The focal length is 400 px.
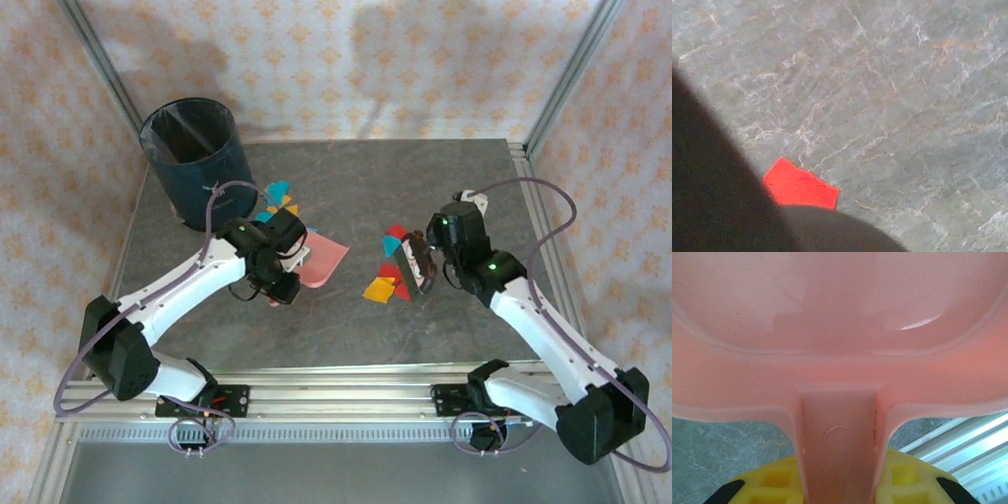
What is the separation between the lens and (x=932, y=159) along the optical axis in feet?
1.047

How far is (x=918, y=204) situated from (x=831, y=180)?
72mm

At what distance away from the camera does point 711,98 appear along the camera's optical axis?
39.9cm

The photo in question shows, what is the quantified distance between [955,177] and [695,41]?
31.6 centimetres

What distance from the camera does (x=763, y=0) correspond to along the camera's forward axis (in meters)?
0.444

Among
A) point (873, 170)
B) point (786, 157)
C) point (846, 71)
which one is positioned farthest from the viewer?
point (846, 71)

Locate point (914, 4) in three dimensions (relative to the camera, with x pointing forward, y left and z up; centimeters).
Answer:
(39.1, -7.3, 12.0)

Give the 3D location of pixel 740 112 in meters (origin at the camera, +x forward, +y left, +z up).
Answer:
(0.382, 0.098, 0.013)

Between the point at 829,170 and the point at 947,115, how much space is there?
0.352 ft

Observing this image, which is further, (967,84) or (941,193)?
(967,84)

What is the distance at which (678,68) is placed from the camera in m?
0.428

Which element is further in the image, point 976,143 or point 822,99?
point 822,99

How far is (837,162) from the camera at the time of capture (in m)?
0.336

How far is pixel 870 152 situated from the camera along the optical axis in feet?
1.095

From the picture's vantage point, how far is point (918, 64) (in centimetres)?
36.0

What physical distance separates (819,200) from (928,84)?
0.136 metres

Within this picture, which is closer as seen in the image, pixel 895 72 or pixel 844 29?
pixel 895 72

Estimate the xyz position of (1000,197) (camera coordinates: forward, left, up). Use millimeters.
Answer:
(296, -115, -51)

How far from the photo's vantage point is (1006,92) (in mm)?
330

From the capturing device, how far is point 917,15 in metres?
0.384

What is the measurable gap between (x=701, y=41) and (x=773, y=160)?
0.184m

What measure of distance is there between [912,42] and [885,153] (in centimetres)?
11.2

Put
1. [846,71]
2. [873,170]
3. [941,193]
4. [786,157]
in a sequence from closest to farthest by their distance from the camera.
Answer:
1. [941,193]
2. [873,170]
3. [786,157]
4. [846,71]
